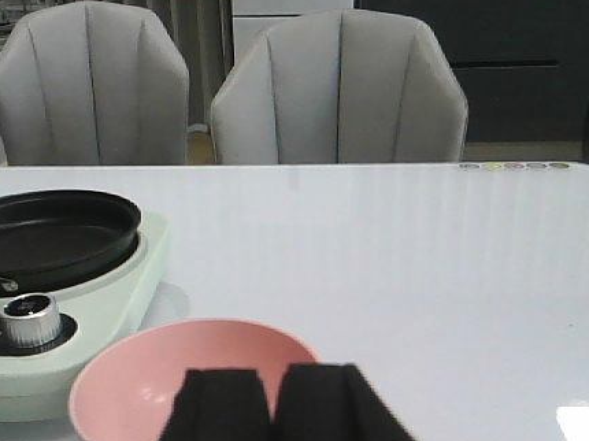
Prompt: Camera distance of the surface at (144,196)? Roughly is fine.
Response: 79 centimetres

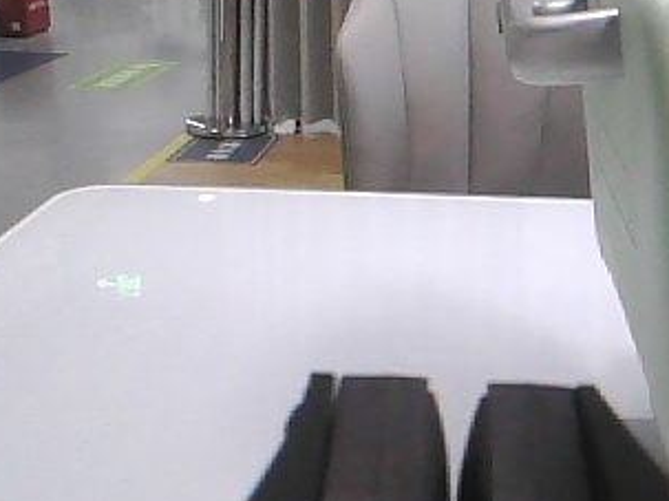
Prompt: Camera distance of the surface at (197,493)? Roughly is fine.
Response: 50 centimetres

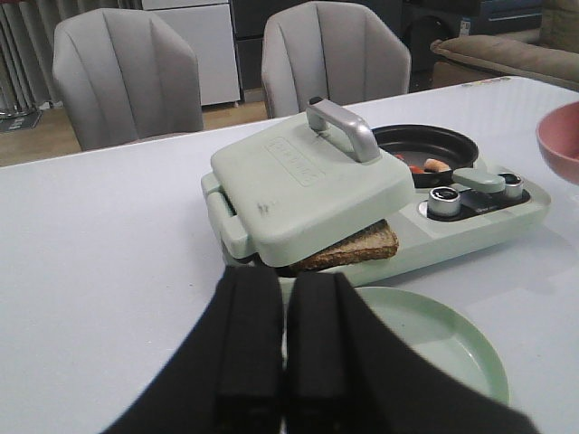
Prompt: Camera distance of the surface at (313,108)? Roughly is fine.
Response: 52 centimetres

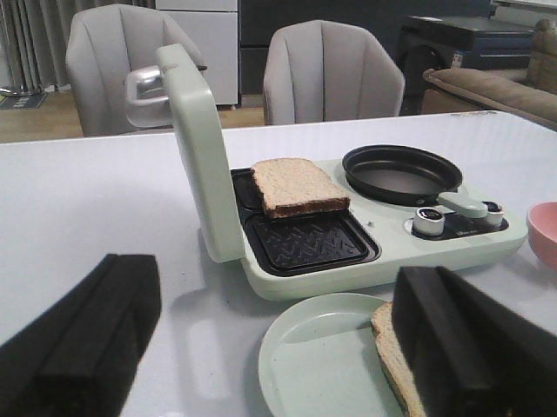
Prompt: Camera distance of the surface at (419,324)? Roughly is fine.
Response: 9 centimetres

